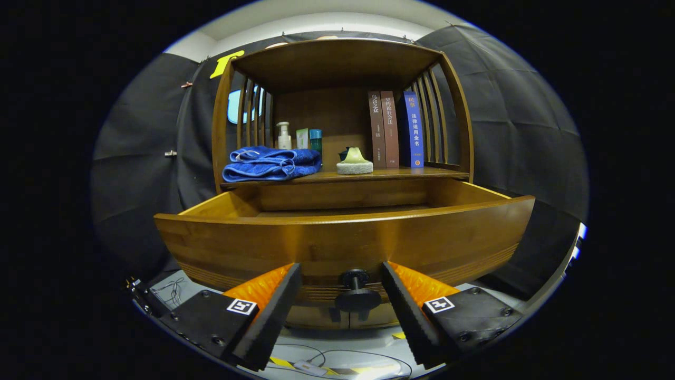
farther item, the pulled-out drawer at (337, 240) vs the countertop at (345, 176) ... the countertop
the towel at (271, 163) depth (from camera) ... 29.6 cm
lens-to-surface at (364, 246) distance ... 13.4 cm
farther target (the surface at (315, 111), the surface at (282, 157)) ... the surface at (315, 111)
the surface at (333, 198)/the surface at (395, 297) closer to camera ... the surface at (395, 297)
